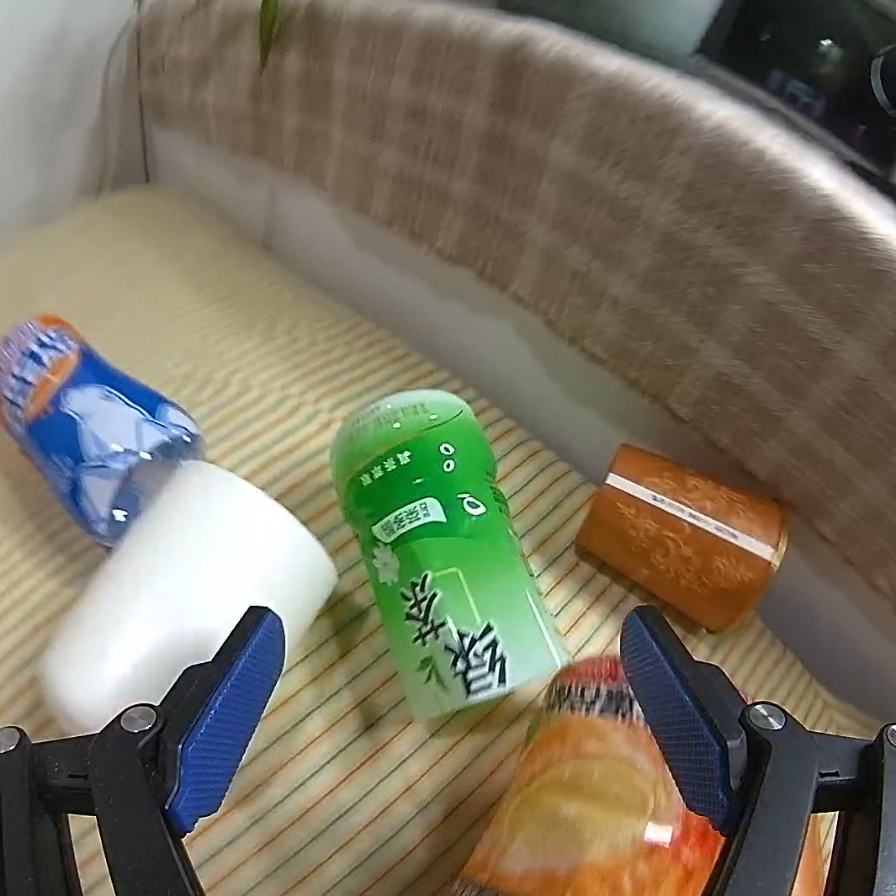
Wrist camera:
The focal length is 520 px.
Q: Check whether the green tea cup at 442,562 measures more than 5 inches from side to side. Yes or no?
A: no
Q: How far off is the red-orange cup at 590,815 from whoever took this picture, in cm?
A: approximately 11.5 centimetres
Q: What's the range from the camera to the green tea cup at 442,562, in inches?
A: approximately 6.5 inches
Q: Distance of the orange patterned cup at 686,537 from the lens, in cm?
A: approximately 19.9 centimetres
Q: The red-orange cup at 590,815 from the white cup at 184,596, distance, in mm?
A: approximately 127 millimetres
